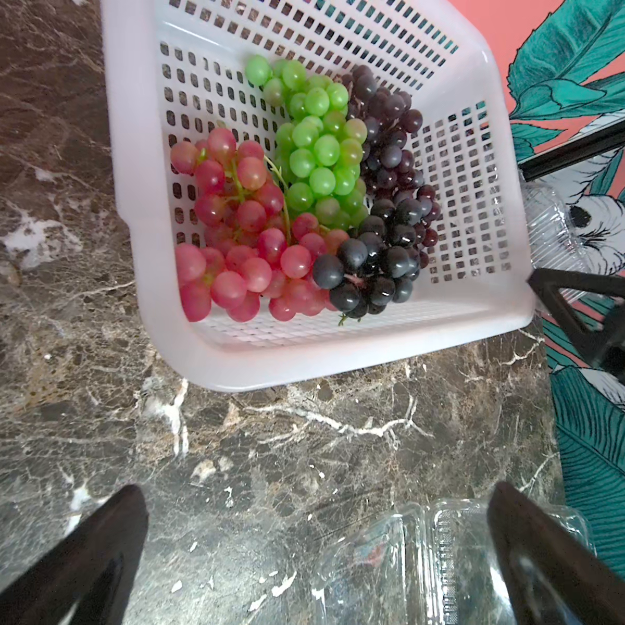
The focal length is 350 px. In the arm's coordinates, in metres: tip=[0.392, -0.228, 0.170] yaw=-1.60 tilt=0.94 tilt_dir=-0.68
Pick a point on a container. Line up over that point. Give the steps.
Container: pixel (414, 571)
Going straight down, the gripper lands at: (152, 442)
Gap right in the image ≈ 0.247 m
Gap up in the image ≈ -0.129 m
Image right, in the arm's axes = (cos(yaw), sin(yaw)) = (cos(-1.60), sin(-1.60)) = (-0.029, -1.000)
Image up, in the arm's axes = (-sin(yaw), cos(yaw)) = (1.000, -0.029)
Move = gap right * image right + gap up * image up = 0.247 * (-0.029, -1.000) + (-0.129) * (1.000, -0.029) = (-0.136, -0.243) m
New position = tip + move = (0.392, -0.228) + (-0.136, -0.243) = (0.256, -0.471) m
Length of the move = sqrt((-0.136)^2 + (-0.243)^2) = 0.278 m
Lined up before moving (within 0.02 m)? 0.278 >= 0.02, so no
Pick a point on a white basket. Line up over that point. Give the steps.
White basket: pixel (178, 46)
Going straight down, the gripper lands at: (152, 442)
Gap right in the image ≈ -0.010 m, ignoring height (the point only appears right of the landing spot because of the viewpoint)
Gap up in the image ≈ 0.249 m
Image right, in the arm's axes = (cos(yaw), sin(yaw)) = (cos(-1.60), sin(-1.60)) = (-0.029, -1.000)
Image up, in the arm's axes = (-sin(yaw), cos(yaw)) = (1.000, -0.029)
Move = gap right * image right + gap up * image up = -0.010 * (-0.029, -1.000) + 0.249 * (1.000, -0.029) = (0.249, 0.003) m
New position = tip + move = (0.392, -0.228) + (0.249, 0.003) = (0.641, -0.225) m
Length of the move = sqrt(0.249^2 + 0.003^2) = 0.249 m
Lined up before moving (within 0.02 m)? 0.249 >= 0.02, so no
